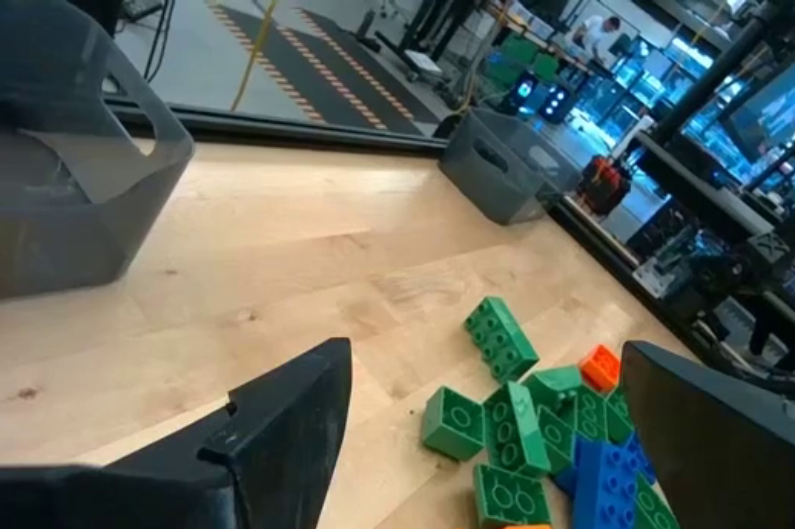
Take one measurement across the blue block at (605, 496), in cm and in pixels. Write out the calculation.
Real size ≈ 3.7 cm
Edge pixels: (576, 494), (634, 498)
Size in the image = √((634 − 576)² + (498 − 494)²) = 58 px
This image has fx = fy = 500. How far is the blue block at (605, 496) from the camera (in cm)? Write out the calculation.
Distance from the camera = focal length × real size / size in the image = 500 × 3.7 / 58 = 31.9 cm
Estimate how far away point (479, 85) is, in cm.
454.1
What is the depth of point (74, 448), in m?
0.193
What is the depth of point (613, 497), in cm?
30.9
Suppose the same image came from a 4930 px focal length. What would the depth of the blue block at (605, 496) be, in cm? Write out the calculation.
Distance from the camera = focal length × real size / size in the image = 4930 × 3.7 / 58 = 314.5 cm
